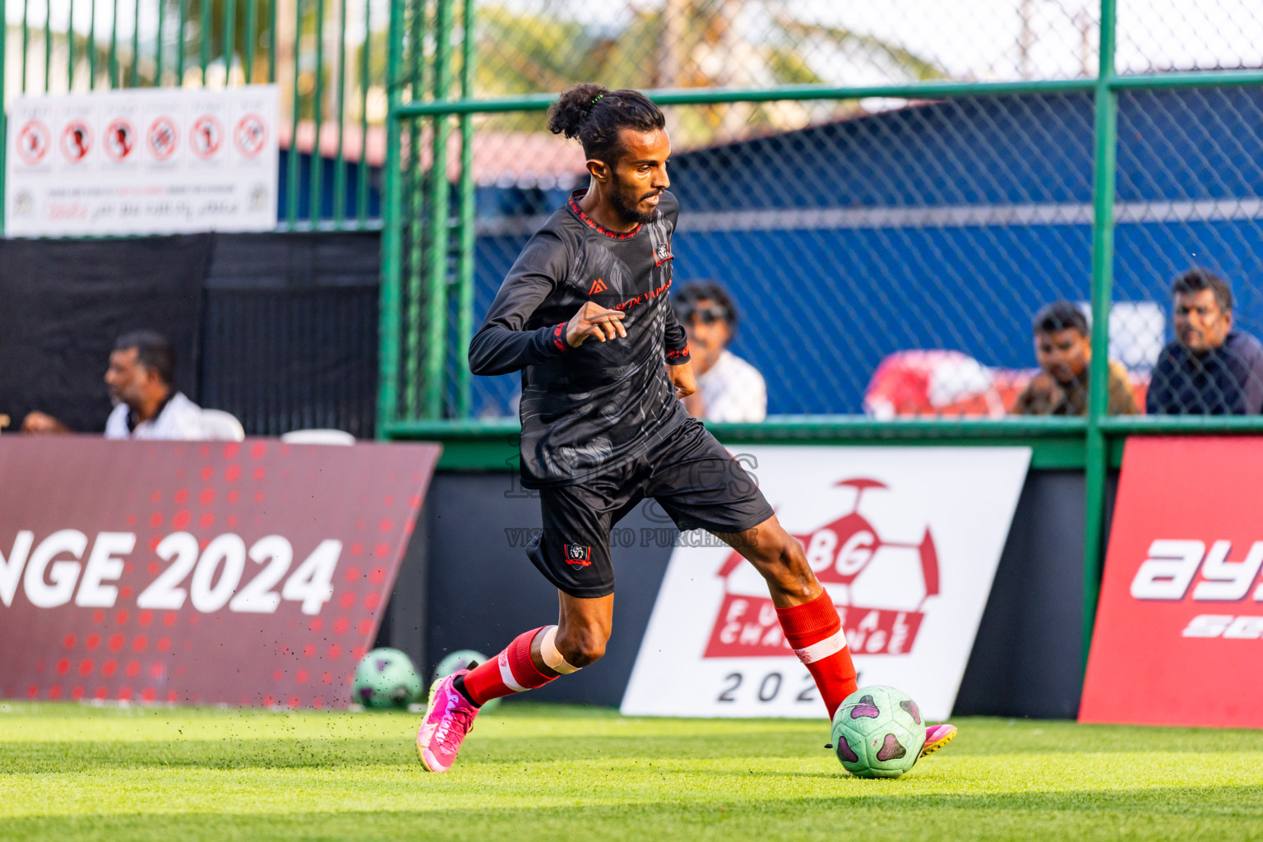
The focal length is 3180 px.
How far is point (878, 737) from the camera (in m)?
9.12
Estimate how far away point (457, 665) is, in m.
14.05
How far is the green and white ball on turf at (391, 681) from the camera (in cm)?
1408.6
